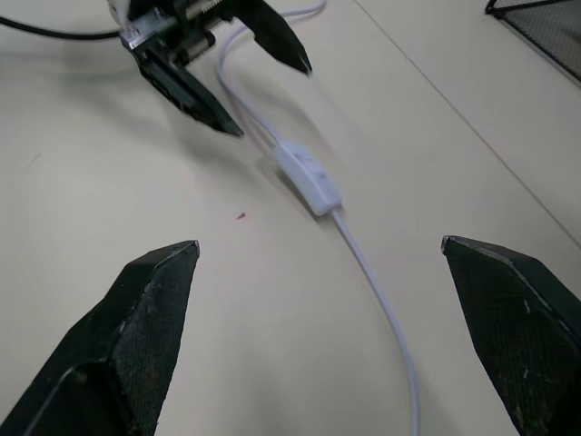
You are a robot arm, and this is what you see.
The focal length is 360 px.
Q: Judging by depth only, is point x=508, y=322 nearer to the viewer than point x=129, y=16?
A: yes
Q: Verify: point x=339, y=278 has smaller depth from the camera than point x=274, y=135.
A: yes
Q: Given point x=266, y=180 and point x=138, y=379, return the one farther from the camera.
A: point x=266, y=180
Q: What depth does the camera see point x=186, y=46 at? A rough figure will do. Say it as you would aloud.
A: nine inches
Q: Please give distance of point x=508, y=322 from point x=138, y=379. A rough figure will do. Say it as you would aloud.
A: three inches
